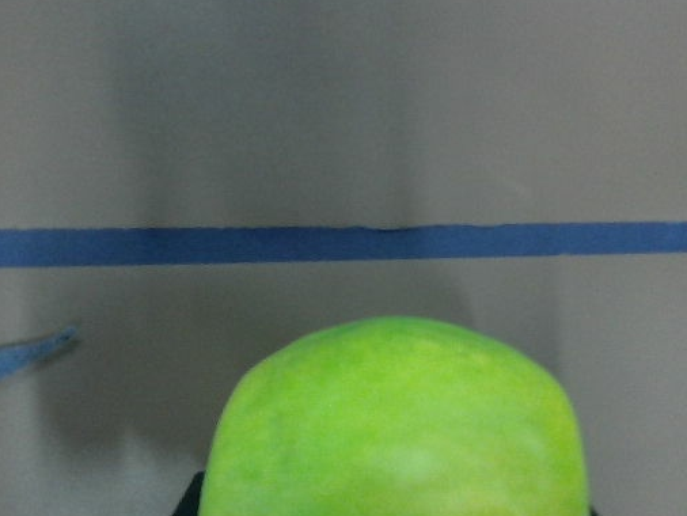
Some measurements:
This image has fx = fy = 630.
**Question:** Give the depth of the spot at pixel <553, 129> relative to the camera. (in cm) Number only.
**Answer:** 20.8

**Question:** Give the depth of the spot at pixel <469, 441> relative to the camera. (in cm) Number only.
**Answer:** 12.5

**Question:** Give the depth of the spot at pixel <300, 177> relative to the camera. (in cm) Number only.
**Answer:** 19.1

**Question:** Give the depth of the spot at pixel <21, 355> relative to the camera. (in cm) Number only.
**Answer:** 17.3

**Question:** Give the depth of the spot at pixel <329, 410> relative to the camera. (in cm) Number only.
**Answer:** 12.8

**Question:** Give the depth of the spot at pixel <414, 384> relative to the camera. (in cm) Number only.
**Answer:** 13.2

